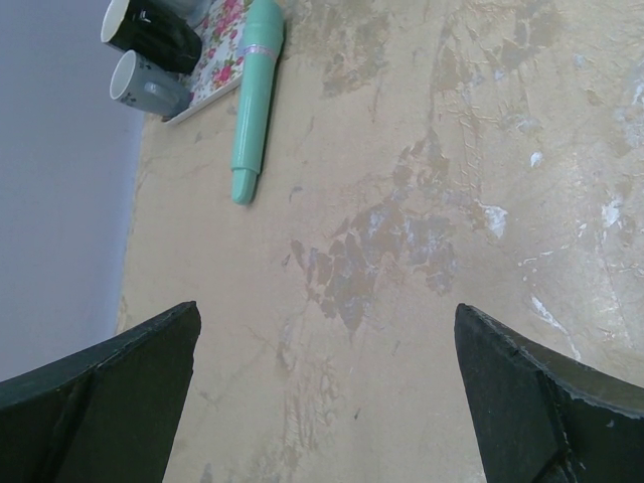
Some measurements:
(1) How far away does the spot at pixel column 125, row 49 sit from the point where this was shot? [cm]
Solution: About 58.8 cm
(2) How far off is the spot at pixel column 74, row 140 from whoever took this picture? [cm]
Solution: About 69.1 cm
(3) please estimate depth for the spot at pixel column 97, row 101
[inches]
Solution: About 28.8 in
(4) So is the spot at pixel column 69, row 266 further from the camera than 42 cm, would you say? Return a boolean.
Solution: True
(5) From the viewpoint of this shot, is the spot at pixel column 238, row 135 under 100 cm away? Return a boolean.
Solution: True
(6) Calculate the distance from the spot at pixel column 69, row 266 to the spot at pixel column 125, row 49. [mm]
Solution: About 314 mm
